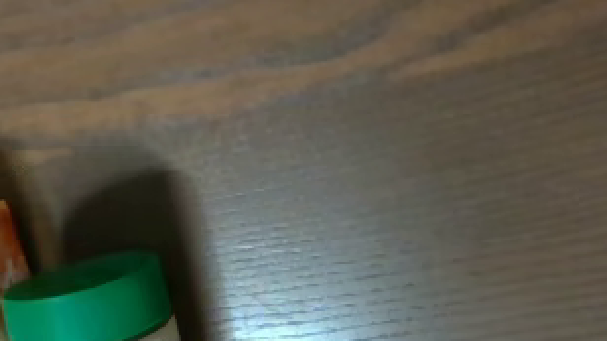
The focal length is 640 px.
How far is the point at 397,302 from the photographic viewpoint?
0.268 metres

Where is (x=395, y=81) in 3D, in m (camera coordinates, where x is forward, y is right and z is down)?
(0.257, 0.034, -0.033)

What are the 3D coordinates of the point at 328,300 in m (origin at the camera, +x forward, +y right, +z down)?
(0.271, 0.010, 0.055)

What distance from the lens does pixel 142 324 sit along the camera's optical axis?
0.230 m

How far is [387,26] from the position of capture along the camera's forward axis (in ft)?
0.834

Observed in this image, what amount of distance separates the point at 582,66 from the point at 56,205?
0.219m

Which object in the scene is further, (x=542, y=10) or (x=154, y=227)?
(x=154, y=227)

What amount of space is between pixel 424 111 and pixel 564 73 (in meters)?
0.049

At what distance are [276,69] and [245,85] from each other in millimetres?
14

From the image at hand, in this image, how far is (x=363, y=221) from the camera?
265mm

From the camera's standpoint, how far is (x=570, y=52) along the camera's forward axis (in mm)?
249

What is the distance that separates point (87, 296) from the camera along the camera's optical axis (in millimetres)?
219

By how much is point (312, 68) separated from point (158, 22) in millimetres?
66

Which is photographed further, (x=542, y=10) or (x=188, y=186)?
(x=188, y=186)

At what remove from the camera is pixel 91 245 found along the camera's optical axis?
0.280 metres

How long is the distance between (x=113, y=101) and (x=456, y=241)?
15.2 centimetres

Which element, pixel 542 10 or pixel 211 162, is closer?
pixel 542 10

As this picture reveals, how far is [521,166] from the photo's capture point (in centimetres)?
25.6

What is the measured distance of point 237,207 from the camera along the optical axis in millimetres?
270

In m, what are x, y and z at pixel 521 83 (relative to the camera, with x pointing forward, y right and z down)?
(0.252, 0.078, -0.031)

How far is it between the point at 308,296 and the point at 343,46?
0.103m
